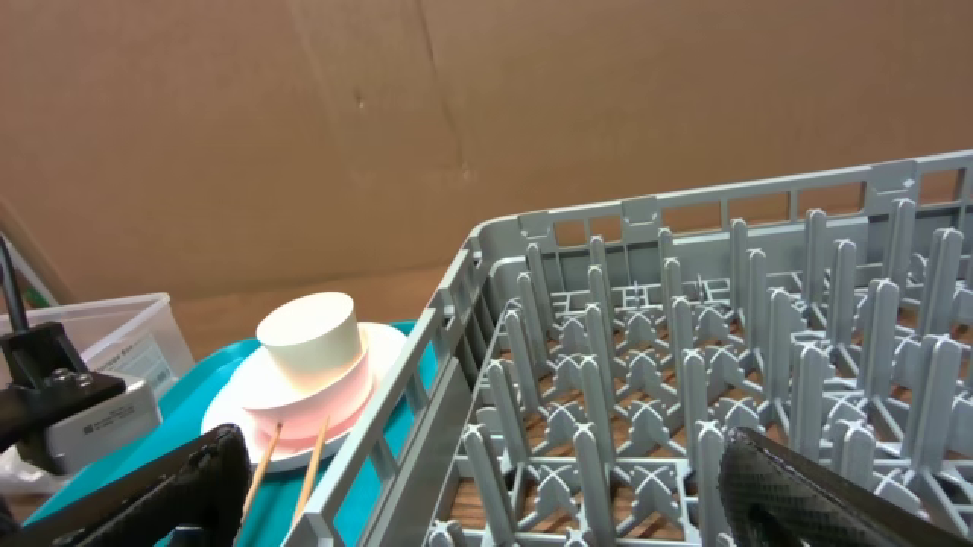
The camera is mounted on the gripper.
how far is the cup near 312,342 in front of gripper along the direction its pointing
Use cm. 23.2
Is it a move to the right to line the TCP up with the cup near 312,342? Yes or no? no
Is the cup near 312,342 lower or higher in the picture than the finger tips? higher
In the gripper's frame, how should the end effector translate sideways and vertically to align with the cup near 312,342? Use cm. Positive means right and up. (-12.5, -12.5)
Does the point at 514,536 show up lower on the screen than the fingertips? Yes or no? yes
